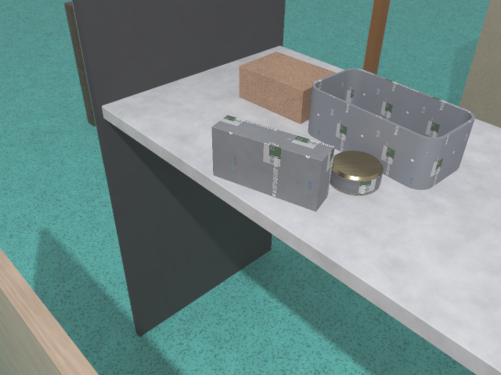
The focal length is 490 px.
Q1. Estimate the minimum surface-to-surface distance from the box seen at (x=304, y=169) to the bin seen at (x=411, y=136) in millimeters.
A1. 118mm

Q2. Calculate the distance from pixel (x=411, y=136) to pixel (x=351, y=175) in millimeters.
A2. 109mm

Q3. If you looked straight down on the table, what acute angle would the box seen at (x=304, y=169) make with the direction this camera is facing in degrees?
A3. 61°

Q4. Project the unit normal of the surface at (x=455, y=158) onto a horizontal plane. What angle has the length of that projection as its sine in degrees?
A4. 90°

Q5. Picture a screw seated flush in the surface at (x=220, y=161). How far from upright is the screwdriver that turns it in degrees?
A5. 90°

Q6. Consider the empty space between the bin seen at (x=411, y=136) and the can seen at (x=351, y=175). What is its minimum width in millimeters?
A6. 11mm

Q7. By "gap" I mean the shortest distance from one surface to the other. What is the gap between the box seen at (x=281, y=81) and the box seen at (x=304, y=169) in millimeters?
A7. 189mm

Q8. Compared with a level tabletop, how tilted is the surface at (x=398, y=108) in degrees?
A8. 90°

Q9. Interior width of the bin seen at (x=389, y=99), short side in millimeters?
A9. 127mm

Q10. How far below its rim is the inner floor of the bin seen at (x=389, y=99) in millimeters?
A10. 89mm

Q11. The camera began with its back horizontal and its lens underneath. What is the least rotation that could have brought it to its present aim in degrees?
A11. 54°

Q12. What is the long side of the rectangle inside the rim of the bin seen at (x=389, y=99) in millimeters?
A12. 253mm

